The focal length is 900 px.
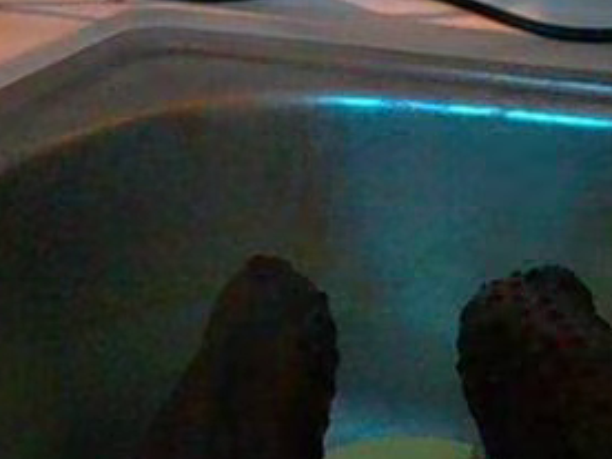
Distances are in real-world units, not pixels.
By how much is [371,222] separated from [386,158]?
0.088ft

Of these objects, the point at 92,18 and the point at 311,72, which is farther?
the point at 92,18

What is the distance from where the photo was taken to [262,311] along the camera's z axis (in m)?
0.088

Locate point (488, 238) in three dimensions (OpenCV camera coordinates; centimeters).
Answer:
(7.0, 0.4, 33.5)

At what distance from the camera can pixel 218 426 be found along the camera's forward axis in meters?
0.069

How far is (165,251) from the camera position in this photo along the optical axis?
340 mm

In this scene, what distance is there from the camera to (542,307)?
0.089 m

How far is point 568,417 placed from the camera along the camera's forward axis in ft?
0.239

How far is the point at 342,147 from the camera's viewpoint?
34.0 centimetres

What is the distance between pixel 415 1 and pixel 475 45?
4.5 cm

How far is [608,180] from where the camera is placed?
0.311 meters

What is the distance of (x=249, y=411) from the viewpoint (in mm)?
71

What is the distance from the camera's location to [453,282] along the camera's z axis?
0.347 meters

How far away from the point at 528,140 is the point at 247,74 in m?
0.115

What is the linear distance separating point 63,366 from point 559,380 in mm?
266

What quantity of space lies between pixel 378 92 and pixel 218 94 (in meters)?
0.061

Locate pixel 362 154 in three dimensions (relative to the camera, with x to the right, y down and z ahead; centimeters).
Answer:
(2.2, -2.9, 33.9)

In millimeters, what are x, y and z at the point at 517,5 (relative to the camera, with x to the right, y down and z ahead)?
(93, -98, 383)

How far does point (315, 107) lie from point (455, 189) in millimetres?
62

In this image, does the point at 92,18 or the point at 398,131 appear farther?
the point at 92,18
